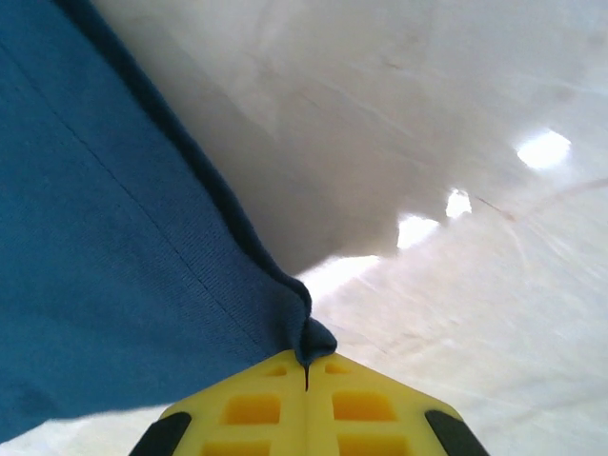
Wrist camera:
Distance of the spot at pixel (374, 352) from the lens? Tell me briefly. 5.0 inches from the camera.
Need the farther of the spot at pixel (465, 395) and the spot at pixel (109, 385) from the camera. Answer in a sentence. I think the spot at pixel (109, 385).
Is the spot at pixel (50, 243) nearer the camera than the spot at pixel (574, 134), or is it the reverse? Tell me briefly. The spot at pixel (574, 134), I think.
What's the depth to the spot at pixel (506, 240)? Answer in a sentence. I'd estimate 4.0 inches.
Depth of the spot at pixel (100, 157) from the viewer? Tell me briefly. Depth: 4.2 inches.
